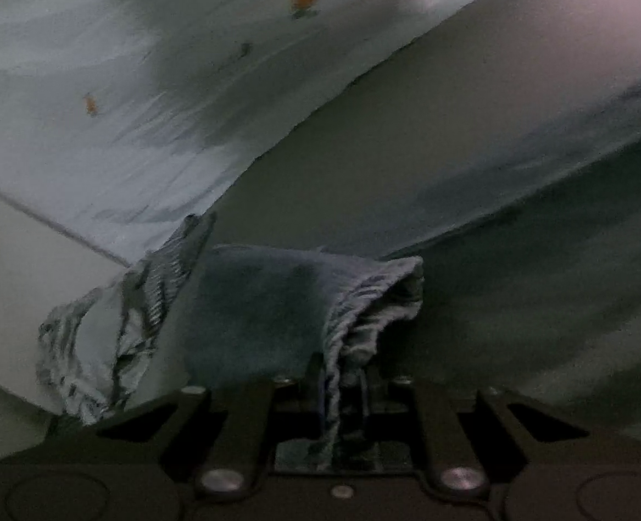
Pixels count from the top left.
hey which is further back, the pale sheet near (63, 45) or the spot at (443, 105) the pale sheet near (63, 45)
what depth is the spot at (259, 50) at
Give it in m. around 0.531m
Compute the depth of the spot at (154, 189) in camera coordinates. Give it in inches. around 30.3in
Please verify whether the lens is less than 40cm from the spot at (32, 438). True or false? false
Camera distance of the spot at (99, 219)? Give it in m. around 0.802m
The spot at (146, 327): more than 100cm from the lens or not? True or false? false
